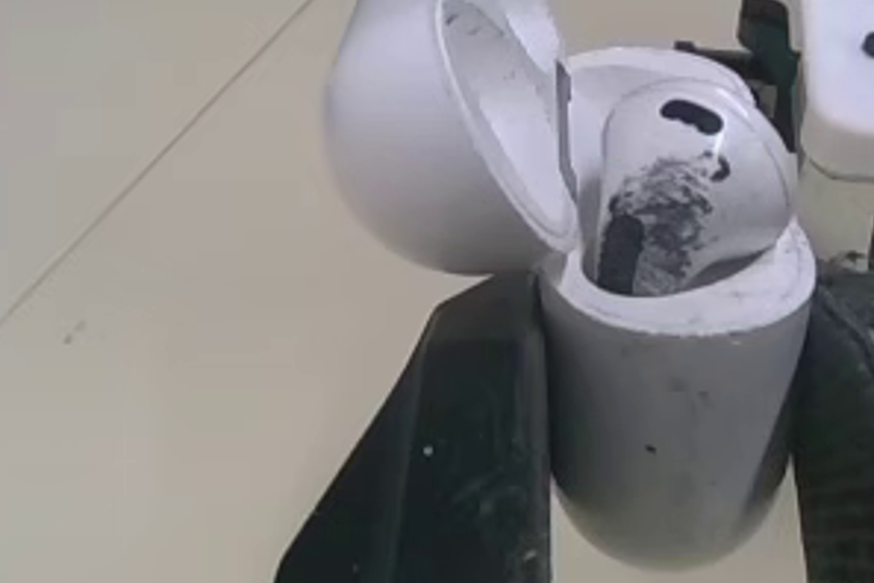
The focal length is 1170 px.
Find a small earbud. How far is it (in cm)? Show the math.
Pixel: (695, 166)
Edge pixels: (690, 287), (701, 84)
Span in the image = √((701 - 690)² + (287 - 84)²) = 203 px
Physical span ≈ 1.5 cm
Depth = focal length · physical span / span in the image = 1170 · 1.5 / 203 = 8.6 cm
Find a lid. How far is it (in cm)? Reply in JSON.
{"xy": [445, 92], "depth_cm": 7.9}
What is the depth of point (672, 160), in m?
0.084
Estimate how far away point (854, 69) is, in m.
0.241
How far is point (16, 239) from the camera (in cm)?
35.7
